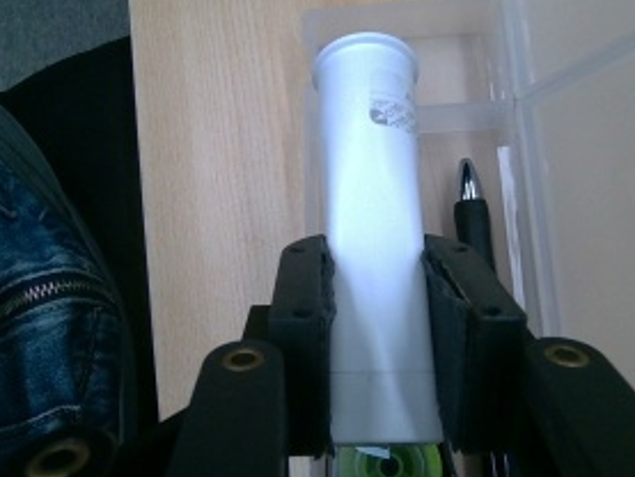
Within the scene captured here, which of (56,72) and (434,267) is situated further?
(56,72)

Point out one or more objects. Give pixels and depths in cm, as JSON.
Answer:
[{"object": "black pen", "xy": [471, 209], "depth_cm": 16.8}, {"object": "white tube", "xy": [370, 196], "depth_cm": 10.2}]

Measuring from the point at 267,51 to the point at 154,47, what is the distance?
4.9 cm

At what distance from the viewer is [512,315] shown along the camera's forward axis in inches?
2.85

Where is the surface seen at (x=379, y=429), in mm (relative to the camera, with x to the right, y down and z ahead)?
(11, 33, 85)

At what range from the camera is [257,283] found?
0.183m

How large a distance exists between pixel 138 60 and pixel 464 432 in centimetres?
19.7

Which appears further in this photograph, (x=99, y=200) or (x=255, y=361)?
(x=99, y=200)

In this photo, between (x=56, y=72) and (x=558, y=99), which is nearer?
(x=558, y=99)

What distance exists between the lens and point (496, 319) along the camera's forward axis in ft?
0.235

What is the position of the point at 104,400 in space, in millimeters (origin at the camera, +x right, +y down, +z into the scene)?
(-95, 72, 224)

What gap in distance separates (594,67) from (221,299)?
16.5 centimetres

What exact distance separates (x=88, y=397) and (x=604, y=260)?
0.213 metres

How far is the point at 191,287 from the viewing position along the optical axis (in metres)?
0.186

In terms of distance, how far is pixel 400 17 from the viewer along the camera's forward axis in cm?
20.0

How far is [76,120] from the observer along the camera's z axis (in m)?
0.296

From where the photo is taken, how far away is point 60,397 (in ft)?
0.678

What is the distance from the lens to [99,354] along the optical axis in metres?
0.226
